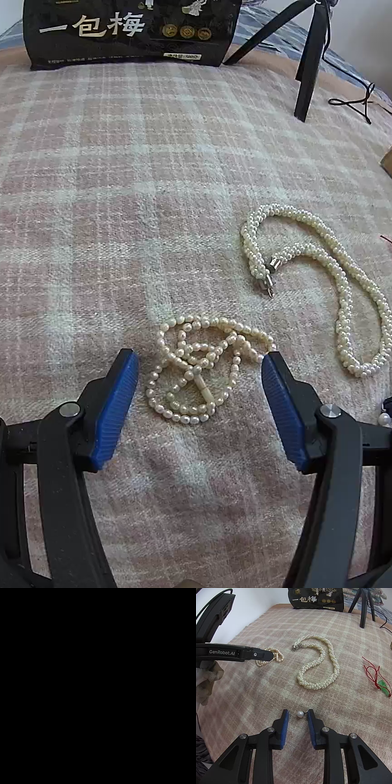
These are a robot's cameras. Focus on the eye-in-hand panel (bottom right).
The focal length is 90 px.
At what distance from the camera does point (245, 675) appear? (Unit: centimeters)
17.9 centimeters.
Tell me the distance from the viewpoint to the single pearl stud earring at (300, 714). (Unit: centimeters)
11.5 centimeters.
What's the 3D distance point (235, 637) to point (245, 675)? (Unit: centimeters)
27.9 centimeters.
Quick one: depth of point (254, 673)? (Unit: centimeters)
17.3 centimeters.
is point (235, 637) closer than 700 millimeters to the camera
Yes.
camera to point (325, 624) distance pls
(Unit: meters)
0.201 meters.
